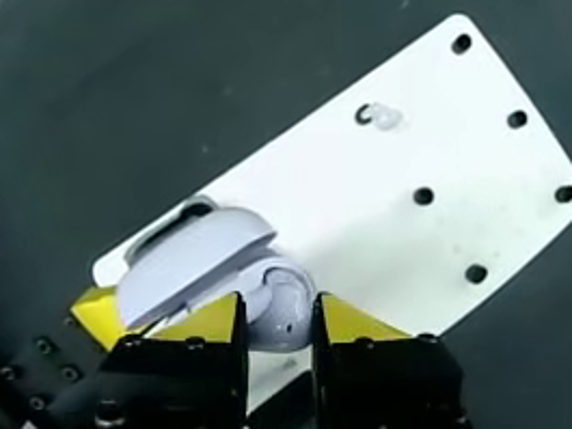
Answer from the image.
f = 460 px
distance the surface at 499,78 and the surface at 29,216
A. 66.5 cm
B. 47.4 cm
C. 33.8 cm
C. 33.8 cm
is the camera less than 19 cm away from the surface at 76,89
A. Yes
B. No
B. No
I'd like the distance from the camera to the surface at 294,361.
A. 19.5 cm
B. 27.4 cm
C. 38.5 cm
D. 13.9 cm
B. 27.4 cm
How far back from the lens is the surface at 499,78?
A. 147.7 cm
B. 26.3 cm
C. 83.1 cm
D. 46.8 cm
B. 26.3 cm
